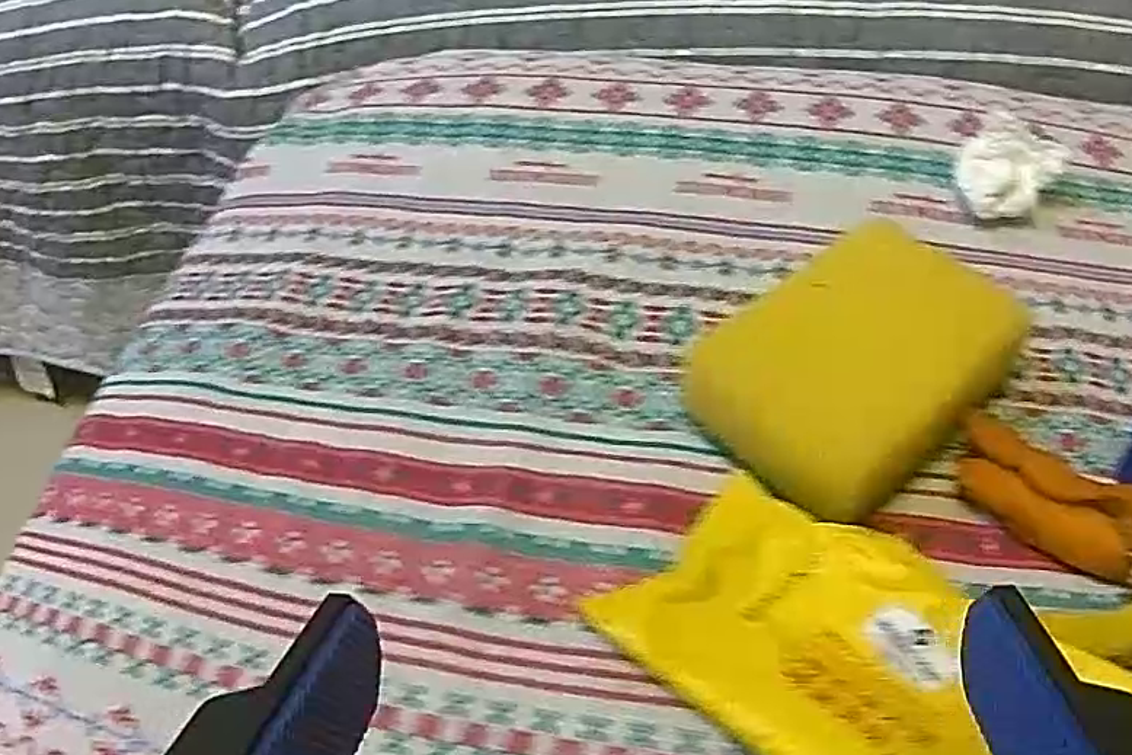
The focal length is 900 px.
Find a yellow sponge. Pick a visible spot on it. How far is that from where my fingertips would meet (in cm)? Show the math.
Where the fingertips would meet: at (680, 621), depth ≈ 12.9 cm
Yellow sponge: at (847, 374), depth ≈ 22.6 cm
Ahead = object depth - fingertip depth = 22.6 - 12.9 = 9.7 cm
Right of the fingertips ≈ 4.3 cm
Down from the fingertips ≈ -3.6 cm
Distance = sqrt(ahead^2 + right^2 + down^2) = sqrt(9.7^2 + 4.3^2 + (-3.6)^2) = 11.2 cm
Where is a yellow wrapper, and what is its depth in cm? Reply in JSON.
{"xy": [799, 630], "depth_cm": 20.2}
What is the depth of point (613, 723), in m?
0.196
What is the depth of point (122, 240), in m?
0.500
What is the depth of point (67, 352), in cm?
60.0
